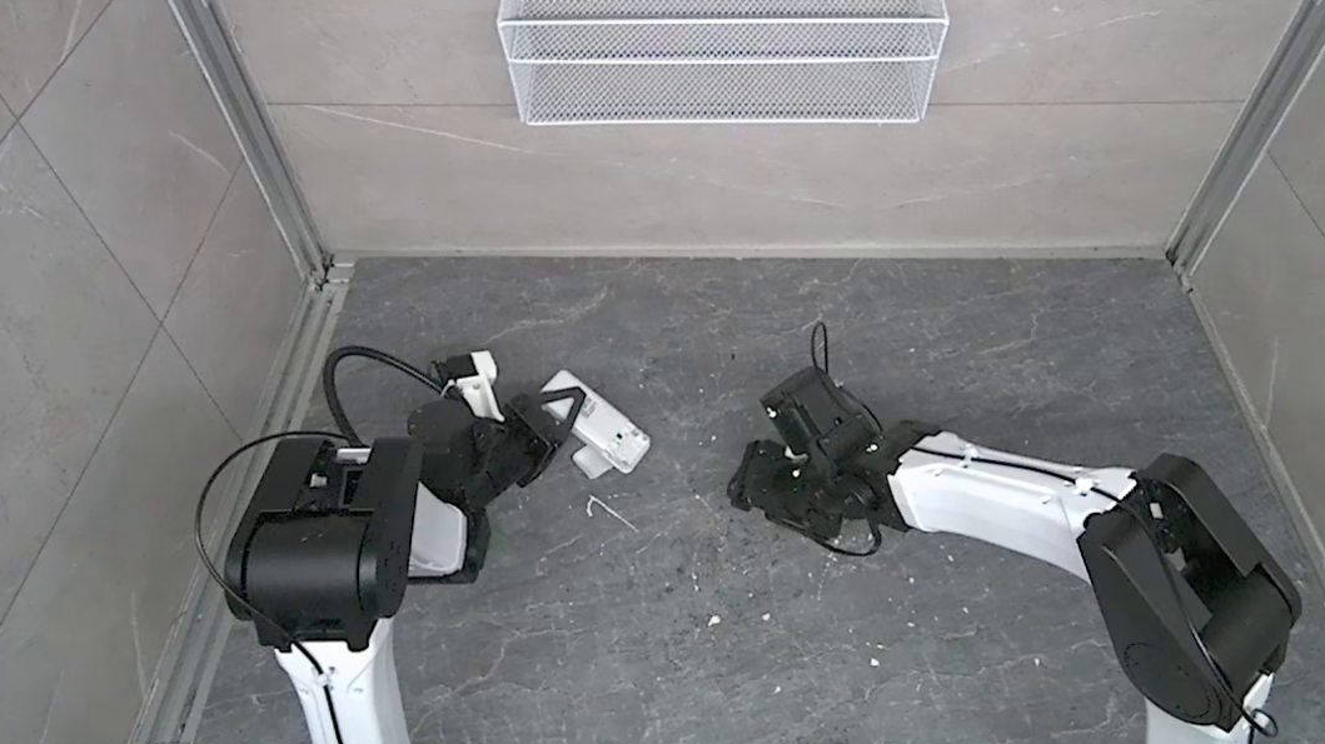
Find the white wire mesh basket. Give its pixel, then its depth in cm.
(835, 48), 90.2 cm
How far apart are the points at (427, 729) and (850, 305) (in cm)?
68.7
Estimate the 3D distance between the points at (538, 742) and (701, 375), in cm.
44.8
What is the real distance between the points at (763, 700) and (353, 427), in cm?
45.8
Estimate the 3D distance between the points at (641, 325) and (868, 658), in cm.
48.9
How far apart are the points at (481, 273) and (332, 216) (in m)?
0.21
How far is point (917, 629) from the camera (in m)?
0.91
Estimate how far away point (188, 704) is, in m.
0.88
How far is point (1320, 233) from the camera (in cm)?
102.0
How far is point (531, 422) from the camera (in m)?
0.90
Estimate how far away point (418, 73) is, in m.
1.05
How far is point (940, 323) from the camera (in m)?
1.16
